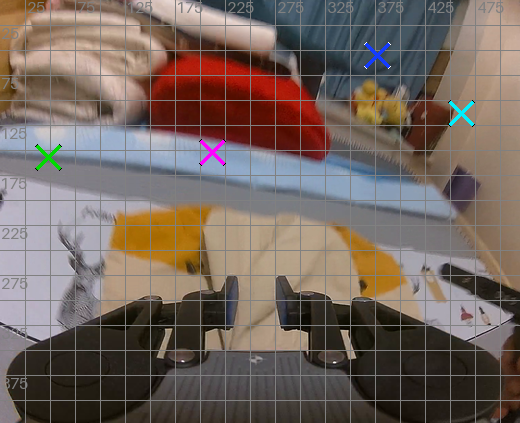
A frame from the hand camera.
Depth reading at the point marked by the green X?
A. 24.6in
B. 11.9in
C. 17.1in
C.

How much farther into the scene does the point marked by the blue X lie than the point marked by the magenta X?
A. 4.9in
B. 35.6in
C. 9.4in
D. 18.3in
B.

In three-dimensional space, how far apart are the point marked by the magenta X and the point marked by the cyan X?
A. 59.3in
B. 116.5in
A.

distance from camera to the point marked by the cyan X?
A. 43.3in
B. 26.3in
A.

